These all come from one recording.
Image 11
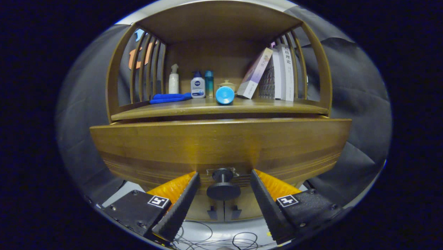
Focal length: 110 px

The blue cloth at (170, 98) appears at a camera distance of 35.9 cm.
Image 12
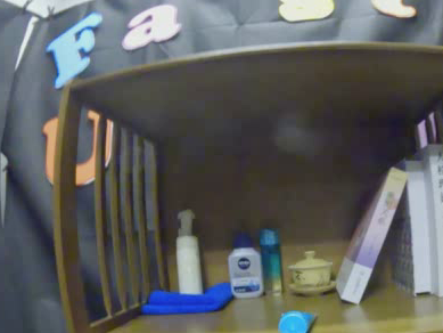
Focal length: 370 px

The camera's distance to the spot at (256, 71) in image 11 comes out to 32.1 cm.
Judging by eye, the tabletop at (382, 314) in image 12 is 41.1 cm from the camera.
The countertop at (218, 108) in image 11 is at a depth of 16.7 cm.
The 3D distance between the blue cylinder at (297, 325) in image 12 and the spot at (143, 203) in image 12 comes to 41.6 cm.
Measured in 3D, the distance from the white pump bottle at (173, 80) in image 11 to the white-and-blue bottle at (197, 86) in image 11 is 11.6 cm.
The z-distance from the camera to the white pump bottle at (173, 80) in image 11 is 43.0 cm.
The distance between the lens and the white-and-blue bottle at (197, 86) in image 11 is 44.6 cm.
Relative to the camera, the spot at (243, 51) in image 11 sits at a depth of 44.6 cm.
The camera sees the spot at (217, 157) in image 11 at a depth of 13.3 cm.
